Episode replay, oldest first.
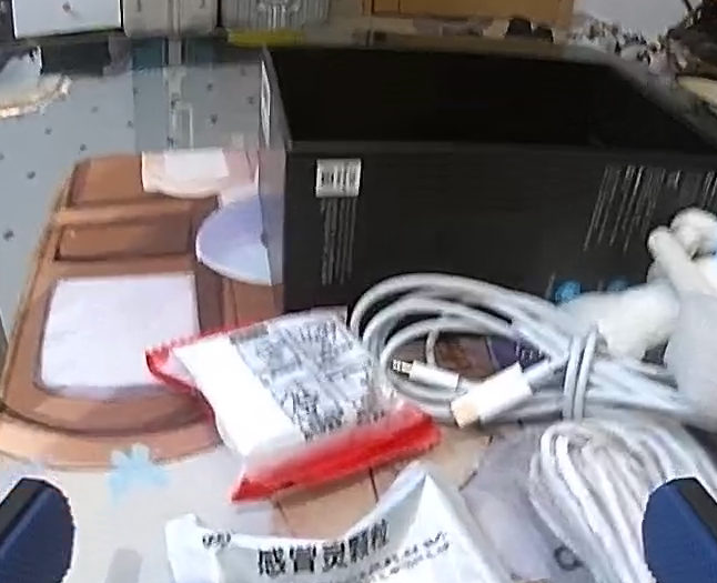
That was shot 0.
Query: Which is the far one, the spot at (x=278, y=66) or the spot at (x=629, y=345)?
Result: the spot at (x=278, y=66)
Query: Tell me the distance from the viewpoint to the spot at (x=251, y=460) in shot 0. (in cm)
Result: 16.4 cm
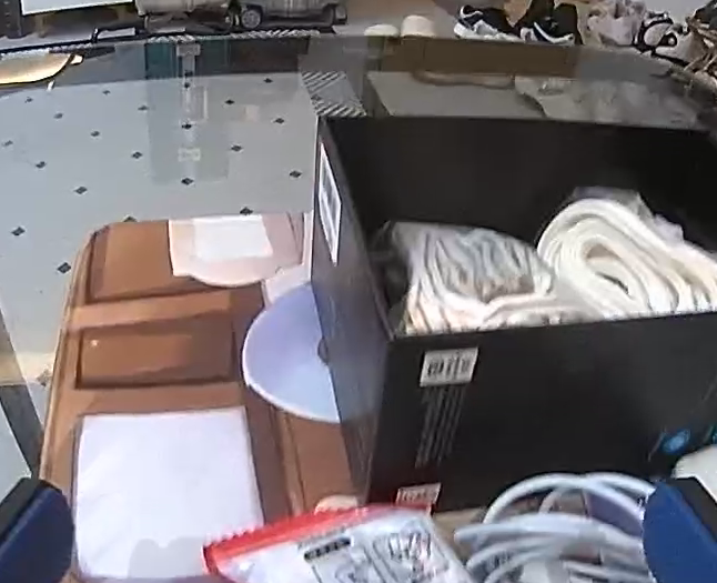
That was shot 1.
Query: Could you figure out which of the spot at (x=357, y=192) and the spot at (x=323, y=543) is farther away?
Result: the spot at (x=357, y=192)
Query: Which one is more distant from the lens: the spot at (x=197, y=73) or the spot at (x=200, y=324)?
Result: the spot at (x=197, y=73)
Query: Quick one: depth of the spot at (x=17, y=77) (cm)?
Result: 46.9 cm
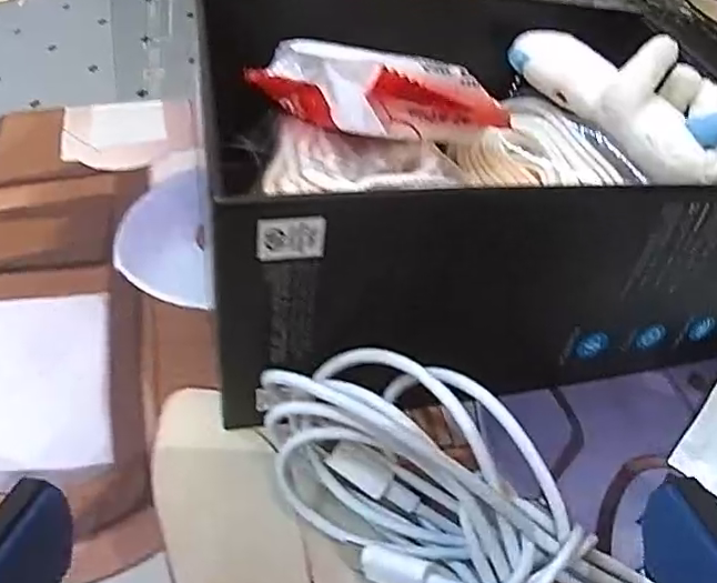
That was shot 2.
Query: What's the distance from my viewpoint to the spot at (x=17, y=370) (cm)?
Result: 17.6 cm
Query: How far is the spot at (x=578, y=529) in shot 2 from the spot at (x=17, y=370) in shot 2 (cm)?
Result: 15.2 cm
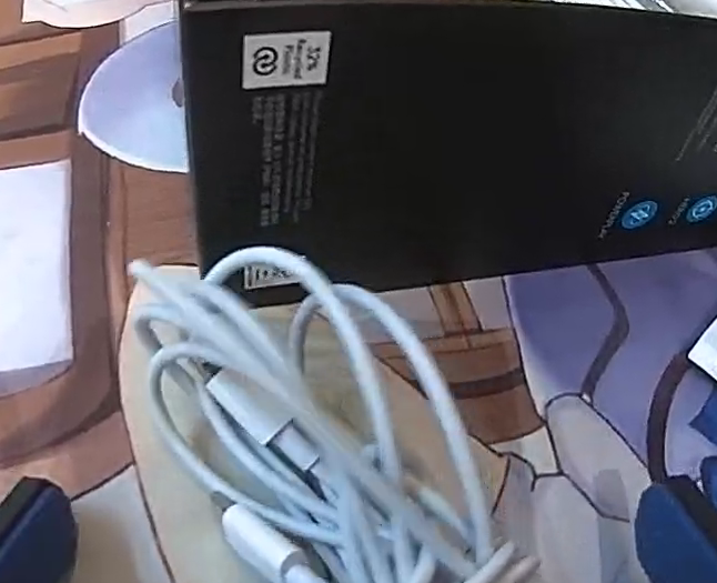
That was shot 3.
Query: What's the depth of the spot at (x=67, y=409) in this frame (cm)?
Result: 12.7 cm
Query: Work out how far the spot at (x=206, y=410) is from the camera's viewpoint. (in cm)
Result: 12.2 cm
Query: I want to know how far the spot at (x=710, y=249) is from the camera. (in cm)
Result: 17.6 cm
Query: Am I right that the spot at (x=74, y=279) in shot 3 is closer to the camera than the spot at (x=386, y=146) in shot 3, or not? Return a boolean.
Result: false
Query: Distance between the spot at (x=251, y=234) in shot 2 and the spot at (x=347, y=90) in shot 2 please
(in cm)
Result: 7.2 cm
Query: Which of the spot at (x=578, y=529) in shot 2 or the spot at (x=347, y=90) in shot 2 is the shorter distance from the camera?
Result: the spot at (x=578, y=529) in shot 2
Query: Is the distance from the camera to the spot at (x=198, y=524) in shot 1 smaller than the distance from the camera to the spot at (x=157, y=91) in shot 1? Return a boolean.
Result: true
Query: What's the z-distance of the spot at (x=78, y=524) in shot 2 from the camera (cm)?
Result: 14.7 cm
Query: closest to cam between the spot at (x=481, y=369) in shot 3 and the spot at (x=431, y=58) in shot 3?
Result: the spot at (x=431, y=58) in shot 3
